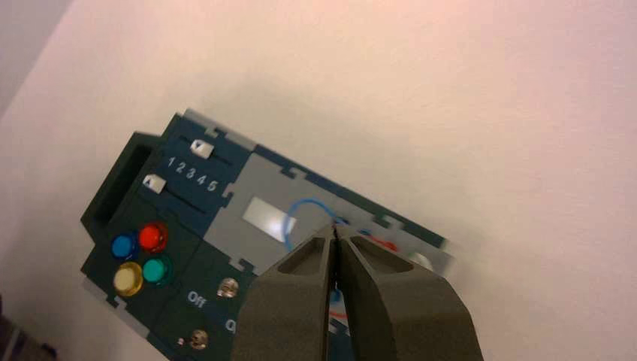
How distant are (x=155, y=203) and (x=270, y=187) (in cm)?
12.9

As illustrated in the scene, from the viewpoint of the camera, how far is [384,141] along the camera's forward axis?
38.2cm

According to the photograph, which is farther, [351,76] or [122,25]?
[122,25]

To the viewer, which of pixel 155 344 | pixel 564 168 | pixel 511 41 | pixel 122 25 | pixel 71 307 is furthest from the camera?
pixel 122 25

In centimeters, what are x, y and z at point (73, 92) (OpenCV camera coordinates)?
(-39.7, -14.9, 52.3)

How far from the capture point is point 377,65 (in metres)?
0.407

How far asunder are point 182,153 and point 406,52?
29.6 cm

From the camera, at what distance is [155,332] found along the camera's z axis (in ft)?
0.996

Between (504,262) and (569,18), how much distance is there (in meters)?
0.291

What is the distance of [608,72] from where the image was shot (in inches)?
13.50

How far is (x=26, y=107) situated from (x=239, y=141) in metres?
0.474

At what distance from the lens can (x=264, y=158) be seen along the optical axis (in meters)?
0.317

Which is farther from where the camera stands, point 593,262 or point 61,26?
point 61,26

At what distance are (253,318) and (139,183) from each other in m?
0.328

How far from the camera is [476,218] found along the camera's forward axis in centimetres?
34.0

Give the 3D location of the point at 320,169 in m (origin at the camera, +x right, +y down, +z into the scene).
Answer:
(0.008, -0.016, 0.393)

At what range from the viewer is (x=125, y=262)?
0.328 m

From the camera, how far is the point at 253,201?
0.310m

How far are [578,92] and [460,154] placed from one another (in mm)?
141

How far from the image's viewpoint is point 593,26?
1.172 feet

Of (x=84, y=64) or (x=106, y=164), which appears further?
(x=84, y=64)

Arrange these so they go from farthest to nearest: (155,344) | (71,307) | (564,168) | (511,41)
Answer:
(71,307), (511,41), (564,168), (155,344)

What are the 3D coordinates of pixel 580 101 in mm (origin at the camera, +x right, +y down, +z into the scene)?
(289, -88, 343)
